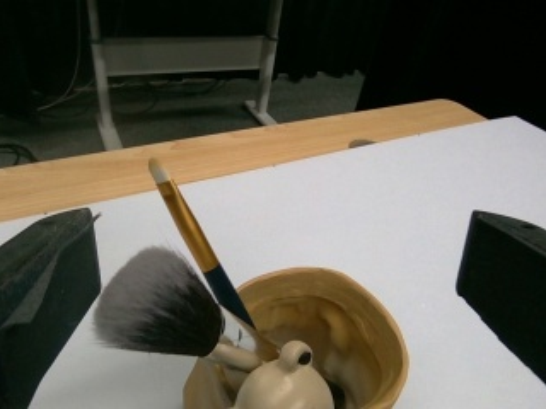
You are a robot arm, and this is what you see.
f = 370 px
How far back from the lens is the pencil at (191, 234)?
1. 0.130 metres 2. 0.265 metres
1
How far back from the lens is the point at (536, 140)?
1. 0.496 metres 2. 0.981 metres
1
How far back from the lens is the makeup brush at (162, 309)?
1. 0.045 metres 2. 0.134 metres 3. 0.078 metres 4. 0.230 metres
3
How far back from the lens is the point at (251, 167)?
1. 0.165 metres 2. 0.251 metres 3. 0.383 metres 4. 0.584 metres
3
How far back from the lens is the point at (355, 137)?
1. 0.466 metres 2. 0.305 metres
1
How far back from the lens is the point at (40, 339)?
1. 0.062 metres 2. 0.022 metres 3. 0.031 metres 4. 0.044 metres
1
